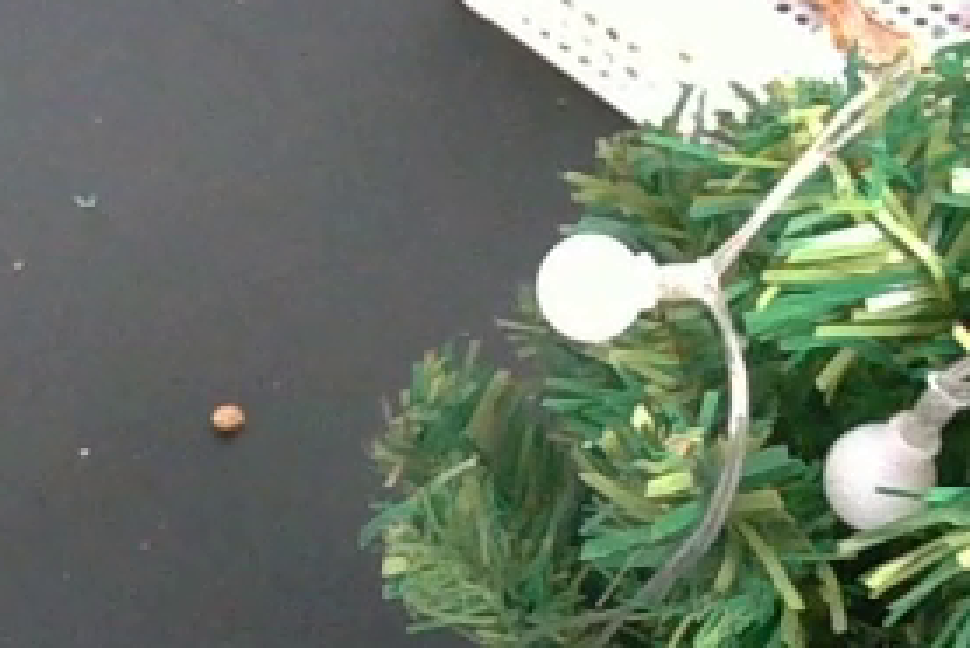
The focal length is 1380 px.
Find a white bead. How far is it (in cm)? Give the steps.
Position in the image: (593, 281)
Endpoints: (543, 260), (640, 316)
Size in the image = sqrt((640 - 543)**2 + (316 - 260)**2) = 112 px
Actual size ~ 1.6 cm
Distance from the camera = focal length * actual size / size in the image = 1380 * 1.6 / 112 = 19.7 cm
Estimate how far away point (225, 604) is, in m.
0.40
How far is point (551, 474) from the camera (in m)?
0.24
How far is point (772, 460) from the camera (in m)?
0.18
